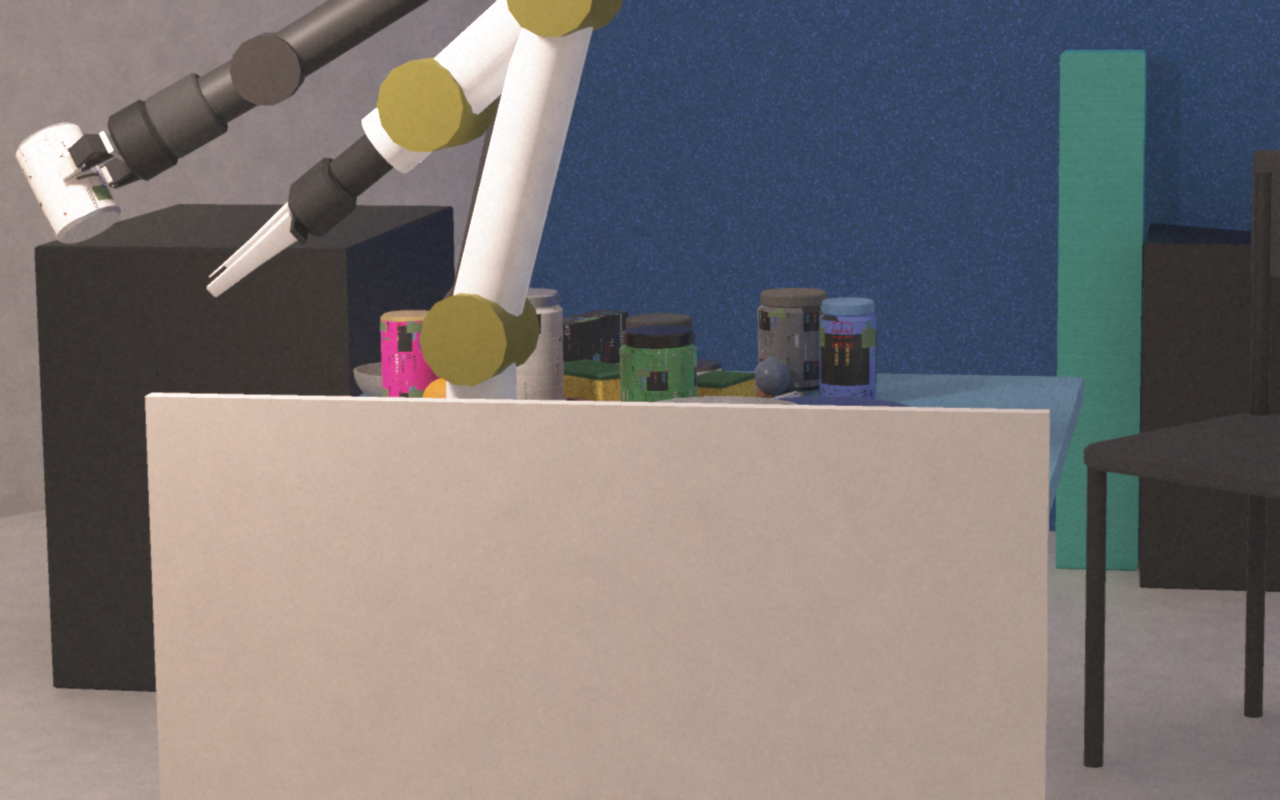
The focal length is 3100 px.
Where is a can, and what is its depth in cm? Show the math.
Location: (70, 198)
Opposite edges: (41, 129), (94, 235)
Size in pixels = √((94 − 41)² + (235 − 129)²) = 119 px
Real size ≈ 12.4 cm
Distance from the camera = focal length × real size ÷ size in pixels = 3100 × 12.4 ÷ 119 = 323.0 cm
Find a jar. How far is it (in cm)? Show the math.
Location: (792, 333)
Opposite edges: (758, 336), (819, 341)
Size in pixels = √((819 − 758)² + (341 − 336)²) = 61 px
Real size ≈ 7.2 cm
Distance from the camera = focal length × real size ÷ size in pixels = 3100 × 7.2 ÷ 61 = 365.9 cm
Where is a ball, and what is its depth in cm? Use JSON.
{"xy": [772, 376], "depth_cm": 362.7}
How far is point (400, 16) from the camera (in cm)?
325.7
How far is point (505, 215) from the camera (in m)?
3.03
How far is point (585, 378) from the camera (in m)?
3.57
